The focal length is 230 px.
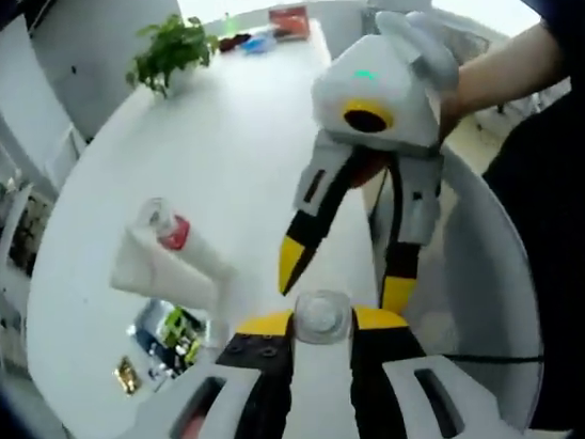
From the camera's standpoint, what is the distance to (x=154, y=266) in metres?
0.198

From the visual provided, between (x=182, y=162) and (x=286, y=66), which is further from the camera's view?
(x=286, y=66)

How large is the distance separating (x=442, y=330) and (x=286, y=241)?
26.9 cm

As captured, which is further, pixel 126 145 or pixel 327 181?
pixel 126 145

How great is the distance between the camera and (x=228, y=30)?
1.107 meters

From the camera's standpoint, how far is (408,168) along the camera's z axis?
0.449 feet

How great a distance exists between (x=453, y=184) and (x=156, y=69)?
94.5 centimetres

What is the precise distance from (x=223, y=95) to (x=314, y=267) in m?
0.630

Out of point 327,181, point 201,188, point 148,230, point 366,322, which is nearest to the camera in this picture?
point 366,322

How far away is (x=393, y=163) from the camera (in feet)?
0.491

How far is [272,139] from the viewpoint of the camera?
479 mm

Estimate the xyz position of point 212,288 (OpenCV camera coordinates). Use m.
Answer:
(-0.119, 0.104, 0.316)

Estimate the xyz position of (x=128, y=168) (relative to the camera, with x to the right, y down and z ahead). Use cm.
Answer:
(-49.6, -14.3, 54.1)

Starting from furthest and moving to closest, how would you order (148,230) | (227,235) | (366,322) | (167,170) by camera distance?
1. (167,170)
2. (227,235)
3. (148,230)
4. (366,322)

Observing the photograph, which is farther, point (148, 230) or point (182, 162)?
point (182, 162)

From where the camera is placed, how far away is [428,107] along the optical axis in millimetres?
86

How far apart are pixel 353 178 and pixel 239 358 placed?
0.510 ft

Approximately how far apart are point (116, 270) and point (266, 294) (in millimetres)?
209

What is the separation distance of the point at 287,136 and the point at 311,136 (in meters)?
0.052

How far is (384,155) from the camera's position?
0.161 meters

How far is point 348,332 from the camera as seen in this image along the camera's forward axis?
0.338 ft

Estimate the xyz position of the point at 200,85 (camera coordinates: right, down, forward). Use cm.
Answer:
(-37.8, -52.1, 73.9)

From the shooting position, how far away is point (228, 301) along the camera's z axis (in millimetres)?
316
